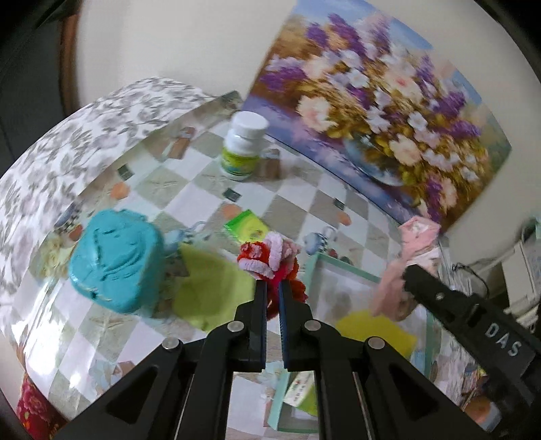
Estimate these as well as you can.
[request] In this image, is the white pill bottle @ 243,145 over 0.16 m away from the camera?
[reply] Yes
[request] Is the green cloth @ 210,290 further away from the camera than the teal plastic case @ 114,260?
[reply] Yes
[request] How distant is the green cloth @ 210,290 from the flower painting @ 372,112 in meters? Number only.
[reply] 0.423
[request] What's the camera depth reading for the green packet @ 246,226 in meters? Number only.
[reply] 0.265
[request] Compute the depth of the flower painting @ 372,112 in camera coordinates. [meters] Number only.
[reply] 0.327
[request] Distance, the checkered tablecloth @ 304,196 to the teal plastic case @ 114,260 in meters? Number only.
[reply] 0.310
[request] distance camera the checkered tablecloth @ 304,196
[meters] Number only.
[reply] 0.363
